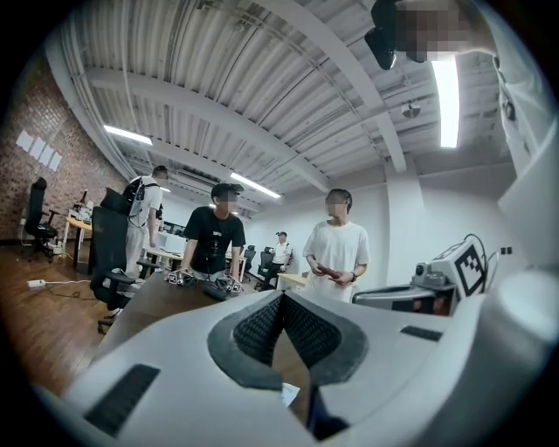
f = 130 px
In this picture, how far from the camera is the spot at pixel x=317, y=202? Tell me briefly. Answer: About 10.4 feet.
In this picture, how far from the camera is the spot at pixel x=324, y=127? Tell me briefly. Answer: About 5.4 feet.
In this picture, how far from the camera is the spot at pixel x=251, y=235? Tell me briefly. Answer: About 17.3 feet.
In this picture, how far from the camera is the spot at pixel x=389, y=168? Tell me briefly. Answer: About 5.9 feet.
